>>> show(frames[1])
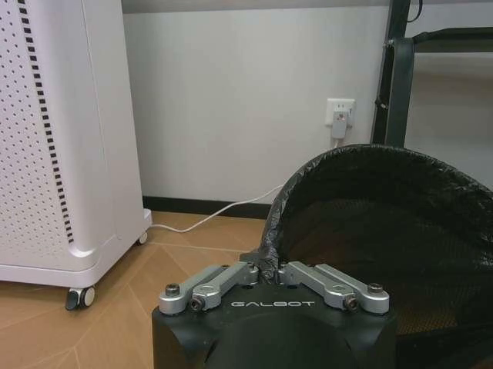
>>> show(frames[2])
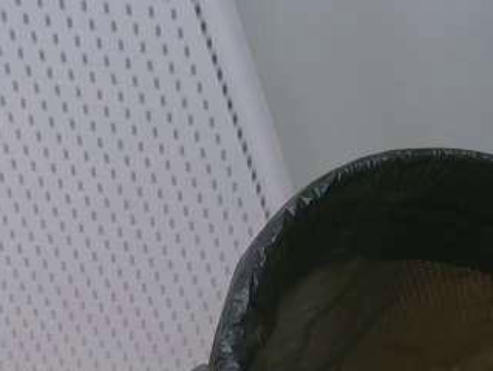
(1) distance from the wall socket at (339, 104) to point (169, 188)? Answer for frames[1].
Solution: 0.669 m
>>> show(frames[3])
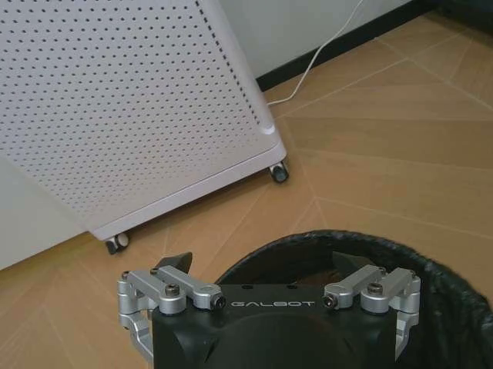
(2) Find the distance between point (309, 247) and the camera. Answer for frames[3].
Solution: 0.278 m
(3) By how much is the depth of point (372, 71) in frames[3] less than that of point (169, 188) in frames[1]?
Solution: 0.222 m
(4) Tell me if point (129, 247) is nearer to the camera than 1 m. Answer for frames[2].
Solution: yep
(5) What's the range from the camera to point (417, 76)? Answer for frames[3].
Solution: 0.808 m
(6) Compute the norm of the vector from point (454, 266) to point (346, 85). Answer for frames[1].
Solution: 0.801 m
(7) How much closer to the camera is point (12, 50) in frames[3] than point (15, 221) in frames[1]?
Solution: 0.101 m
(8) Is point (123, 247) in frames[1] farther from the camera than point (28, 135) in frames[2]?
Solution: yep
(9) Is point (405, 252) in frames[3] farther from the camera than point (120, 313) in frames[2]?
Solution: nope
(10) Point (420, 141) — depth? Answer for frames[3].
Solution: 0.649 m
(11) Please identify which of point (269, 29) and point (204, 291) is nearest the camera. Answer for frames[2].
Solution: point (204, 291)
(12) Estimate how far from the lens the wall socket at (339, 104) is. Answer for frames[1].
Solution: 0.951 m
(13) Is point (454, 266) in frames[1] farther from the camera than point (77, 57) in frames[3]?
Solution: nope
